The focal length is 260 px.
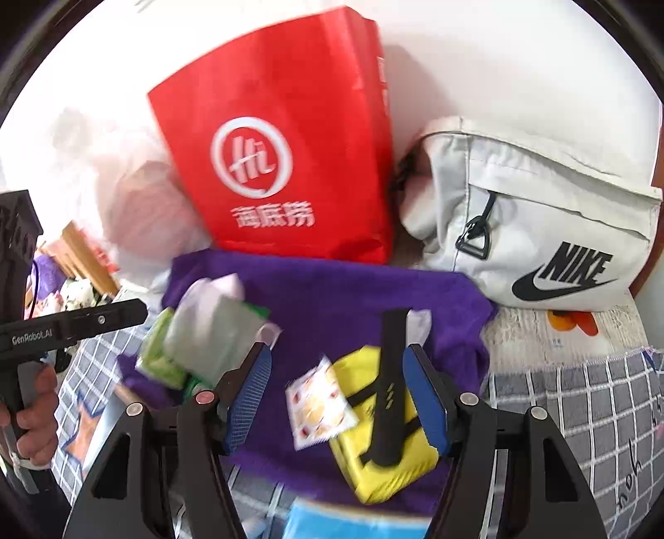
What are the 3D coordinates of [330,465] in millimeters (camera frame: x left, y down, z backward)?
(5, 139, -158)

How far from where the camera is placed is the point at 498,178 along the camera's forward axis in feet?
0.547

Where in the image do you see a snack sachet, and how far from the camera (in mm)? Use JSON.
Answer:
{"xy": [319, 406], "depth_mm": 178}

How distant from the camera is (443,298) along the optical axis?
0.227 meters

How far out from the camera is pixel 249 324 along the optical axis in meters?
0.233

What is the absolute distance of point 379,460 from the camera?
12.1cm

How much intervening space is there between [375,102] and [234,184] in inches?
6.20

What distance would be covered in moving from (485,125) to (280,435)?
1.008ft

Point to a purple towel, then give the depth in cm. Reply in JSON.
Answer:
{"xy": [332, 298], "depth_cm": 27.1}

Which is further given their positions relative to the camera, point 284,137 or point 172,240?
point 172,240

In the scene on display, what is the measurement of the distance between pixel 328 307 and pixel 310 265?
49 mm

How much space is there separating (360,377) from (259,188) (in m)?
0.193

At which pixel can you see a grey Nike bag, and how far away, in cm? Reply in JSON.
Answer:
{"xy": [540, 231], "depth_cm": 16.6}

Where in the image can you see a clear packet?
[211, 327]

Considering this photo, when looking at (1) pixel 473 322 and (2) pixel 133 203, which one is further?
(2) pixel 133 203

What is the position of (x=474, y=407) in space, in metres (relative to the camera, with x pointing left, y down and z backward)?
(-0.044, 0.040, -0.067)

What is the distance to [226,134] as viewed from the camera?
7.44 inches

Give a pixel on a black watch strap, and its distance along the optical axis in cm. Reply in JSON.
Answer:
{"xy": [390, 372], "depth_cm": 16.5}

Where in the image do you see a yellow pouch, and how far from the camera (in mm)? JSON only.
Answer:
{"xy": [373, 468], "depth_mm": 122}

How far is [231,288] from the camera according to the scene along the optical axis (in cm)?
27.3

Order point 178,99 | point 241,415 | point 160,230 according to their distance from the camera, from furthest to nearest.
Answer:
point 160,230
point 178,99
point 241,415

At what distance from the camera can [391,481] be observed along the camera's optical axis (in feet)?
0.360

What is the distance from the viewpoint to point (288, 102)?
0.161 m
